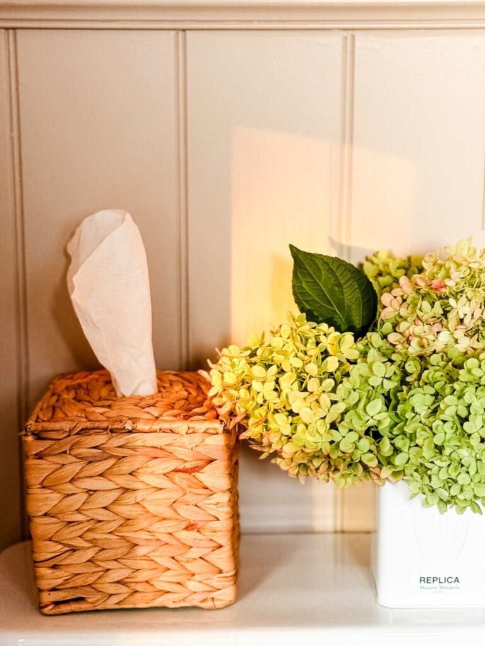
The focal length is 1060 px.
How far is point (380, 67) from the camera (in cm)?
85.9
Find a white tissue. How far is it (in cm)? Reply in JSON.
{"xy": [113, 298], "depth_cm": 76.8}
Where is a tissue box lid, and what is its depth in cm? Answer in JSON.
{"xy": [124, 412], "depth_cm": 76.0}
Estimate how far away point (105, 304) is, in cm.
76.7
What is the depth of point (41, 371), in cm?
88.9
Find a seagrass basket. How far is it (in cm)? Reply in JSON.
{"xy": [131, 496], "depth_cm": 75.2}
